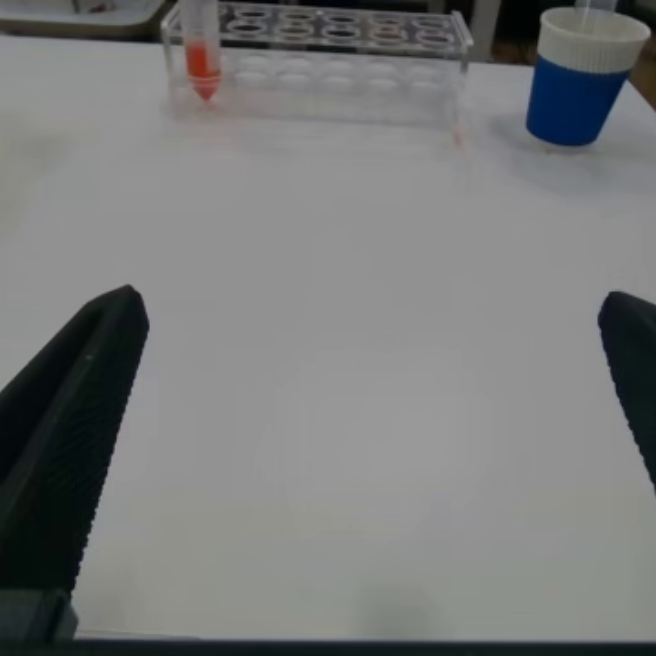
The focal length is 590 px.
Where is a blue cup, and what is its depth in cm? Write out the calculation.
Position in the image: (594, 39)
Edge pixels: (537, 71), (622, 83)
Apparent size = sqrt((622 - 537)^2 + (83 - 71)^2) = 86 px
True size ≈ 6.2 cm
Distance = focal length * true size / apparent size = 590 * 6.2 / 86 = 42.5 cm
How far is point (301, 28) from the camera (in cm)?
50.1
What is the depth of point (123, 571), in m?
0.225
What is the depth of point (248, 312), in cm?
33.1
